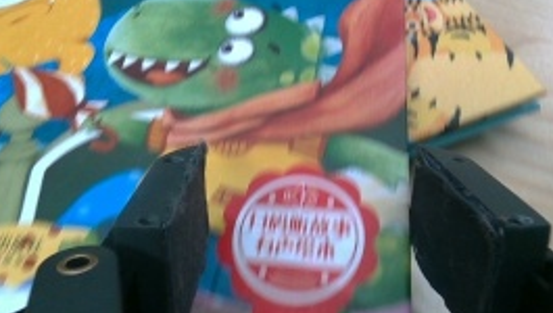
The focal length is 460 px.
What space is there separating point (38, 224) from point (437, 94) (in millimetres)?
113

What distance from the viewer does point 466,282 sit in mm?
74

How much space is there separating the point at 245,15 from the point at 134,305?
0.347 feet

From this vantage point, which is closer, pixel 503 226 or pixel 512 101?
pixel 503 226

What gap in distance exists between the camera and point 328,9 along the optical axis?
0.476 ft

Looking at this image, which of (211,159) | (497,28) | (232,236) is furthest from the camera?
(497,28)

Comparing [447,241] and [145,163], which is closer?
[447,241]

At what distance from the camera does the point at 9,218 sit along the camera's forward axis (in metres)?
0.115

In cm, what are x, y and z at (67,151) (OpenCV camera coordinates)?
(-5.9, -0.1, 12.8)

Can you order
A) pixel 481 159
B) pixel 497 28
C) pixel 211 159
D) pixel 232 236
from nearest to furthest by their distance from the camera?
pixel 232 236
pixel 211 159
pixel 481 159
pixel 497 28

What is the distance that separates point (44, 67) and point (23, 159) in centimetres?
3.5

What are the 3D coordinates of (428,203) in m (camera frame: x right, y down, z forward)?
(0.028, 0.009, 0.085)

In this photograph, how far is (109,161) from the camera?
0.399 ft

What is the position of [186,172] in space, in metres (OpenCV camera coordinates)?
(-0.016, 0.003, 0.082)

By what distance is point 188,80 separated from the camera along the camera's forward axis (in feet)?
0.447

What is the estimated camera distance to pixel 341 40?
0.450 feet

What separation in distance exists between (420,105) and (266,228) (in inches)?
2.46

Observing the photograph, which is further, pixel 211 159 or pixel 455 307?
pixel 211 159

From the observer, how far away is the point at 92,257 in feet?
0.211

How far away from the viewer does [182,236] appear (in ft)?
0.242

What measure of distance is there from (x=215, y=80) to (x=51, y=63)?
0.058 metres

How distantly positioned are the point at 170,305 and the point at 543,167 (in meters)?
0.122

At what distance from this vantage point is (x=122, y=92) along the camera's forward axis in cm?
13.7
